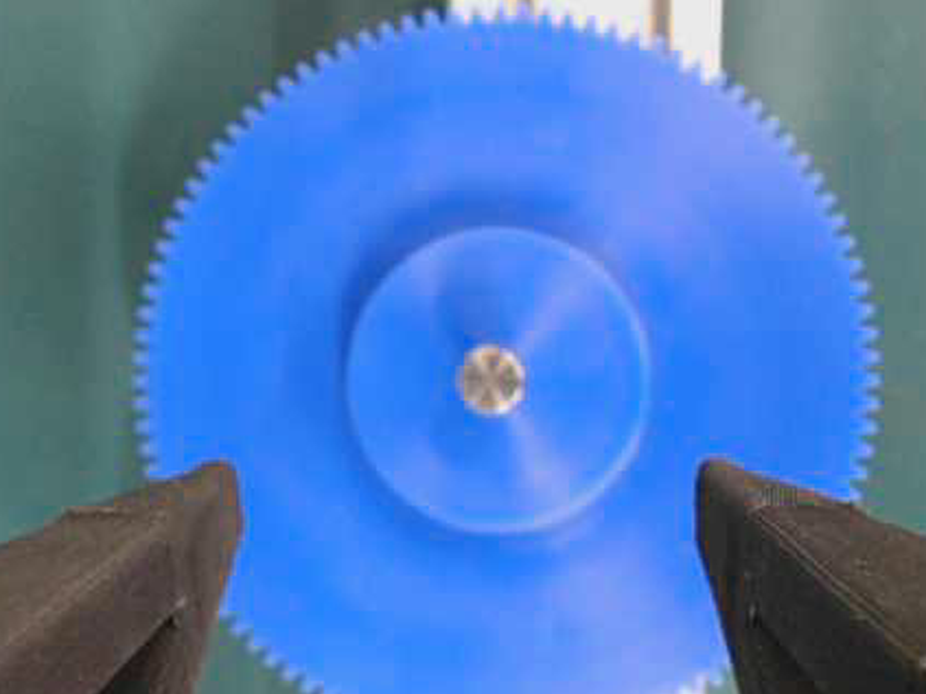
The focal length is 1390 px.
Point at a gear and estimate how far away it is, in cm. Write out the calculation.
Position in the image: (502, 270)
Edge pixels: (275, 667), (712, 84)
Apparent size = sqrt((712 - 275)^2 + (667 - 84)^2) = 729 px
True size: about 15.0 cm
Depth = focal length * true size / apparent size = 1390 * 15.0 / 729 = 28.6 cm
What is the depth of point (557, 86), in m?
0.283
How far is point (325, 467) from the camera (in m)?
0.285
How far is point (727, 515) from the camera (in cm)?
15.0
